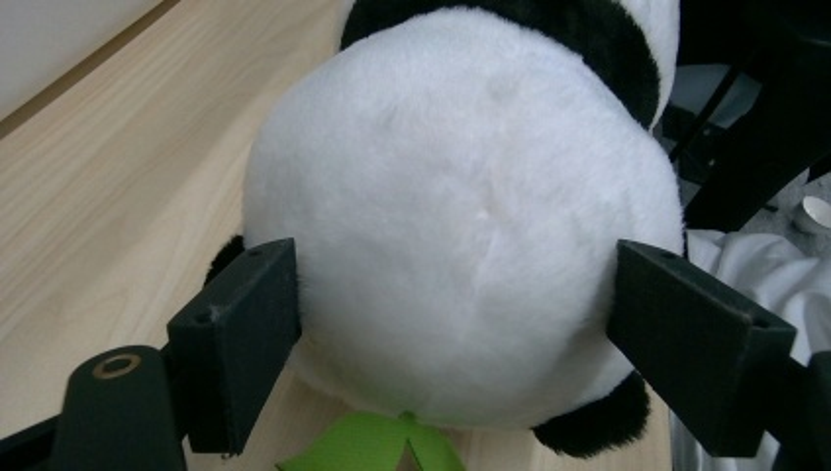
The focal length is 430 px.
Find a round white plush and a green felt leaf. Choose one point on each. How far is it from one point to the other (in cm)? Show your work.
Round white plush: at (461, 214), depth: about 9.2 cm
Green felt leaf: at (373, 446), depth: about 10.0 cm
Difference across the image: about 5.8 cm
Depth difference = 10.0 - 9.2 = 0.8 cm
Distance = sqrt(difference across the image^2 + depth difference^2) = sqrt(5.8^2 + 0.8^2) = 5.9 cm
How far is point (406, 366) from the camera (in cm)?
9.6
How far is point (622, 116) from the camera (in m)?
0.11
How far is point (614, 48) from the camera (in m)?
0.13
